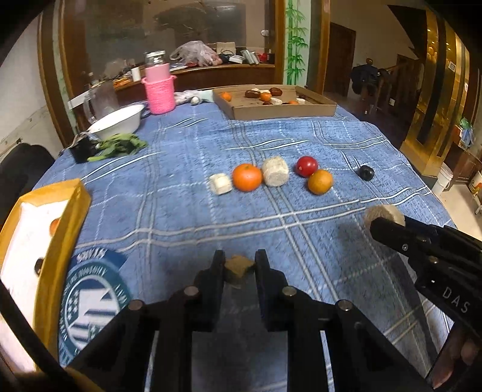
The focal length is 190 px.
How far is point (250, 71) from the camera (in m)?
0.719
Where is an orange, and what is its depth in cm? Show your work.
Position in the image: (247, 177)
Edge pixels: (231, 177), (262, 177)
Size in pixels = 262 - 231 = 31 px
True size ≈ 3.6 cm
Distance = focal length * true size / size in pixels = 190 * 3.6 / 31 = 22.1 cm
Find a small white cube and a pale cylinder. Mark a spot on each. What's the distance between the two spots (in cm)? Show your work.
Small white cube: at (221, 184), depth ≈ 20.5 cm
Pale cylinder: at (275, 172), depth ≈ 20.9 cm
Gap in the image plane ≈ 6.4 cm
Depth gap = 20.9 - 20.5 = 0.4 cm
Distance = sqrt(gap in the image plane^2 + depth gap^2) = sqrt(6.4^2 + 0.4^2) = 6.4 cm
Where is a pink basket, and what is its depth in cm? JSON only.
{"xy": [159, 93], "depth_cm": 39.0}
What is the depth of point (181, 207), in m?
0.204
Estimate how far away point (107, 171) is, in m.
0.256
